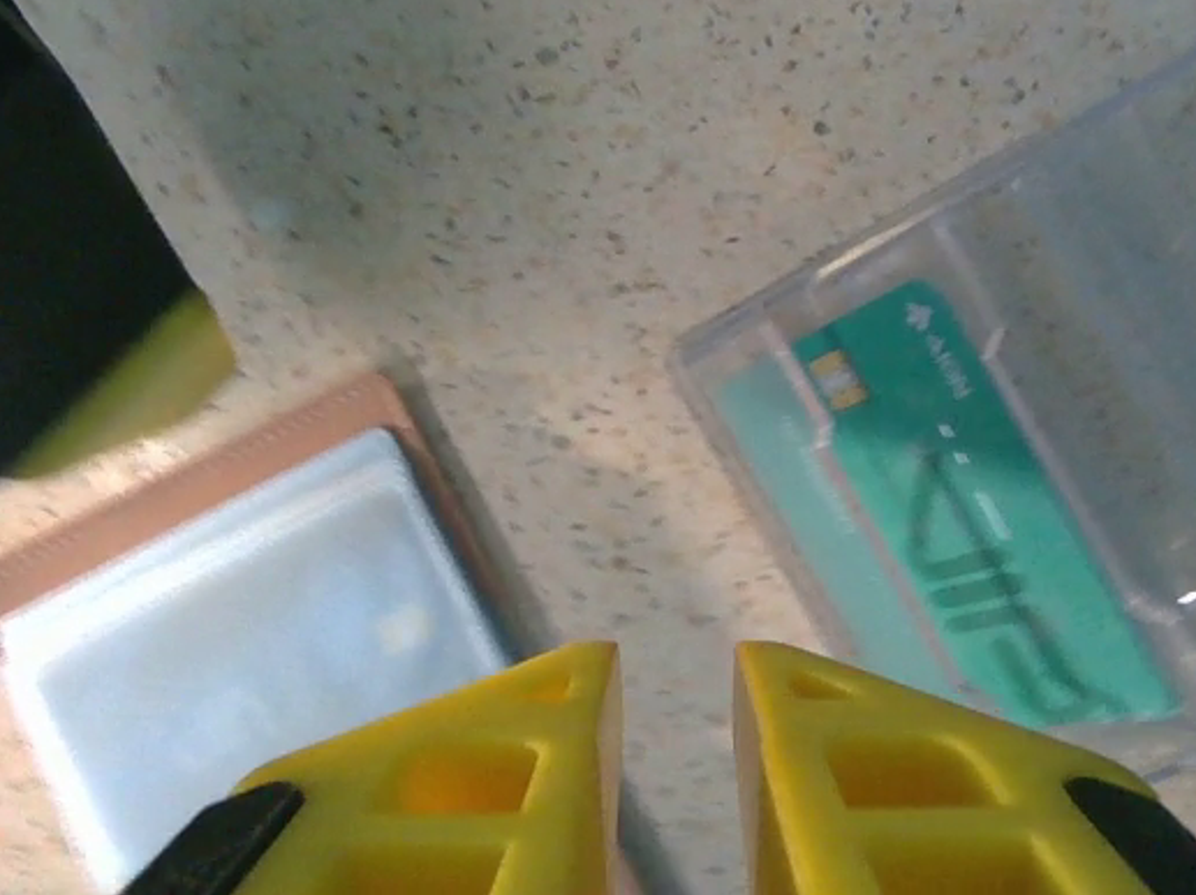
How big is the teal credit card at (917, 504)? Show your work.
Physical size: about 8.7 cm
Opposite edges: (818, 332), (1045, 724)
Size in pixels = sqrt((1045 - 818)^2 + (724 - 332)^2) = 453 px
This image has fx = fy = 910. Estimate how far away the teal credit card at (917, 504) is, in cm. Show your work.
Depth = focal length * physical size / size in pixels = 910 * 8.7 / 453 = 17.5 cm
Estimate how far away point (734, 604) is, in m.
0.199
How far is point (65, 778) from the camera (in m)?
0.184
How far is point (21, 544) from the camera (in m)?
0.197
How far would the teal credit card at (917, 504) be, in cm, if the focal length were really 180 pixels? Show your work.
Depth = focal length * physical size / size in pixels = 180 * 8.7 / 453 = 3.5 cm
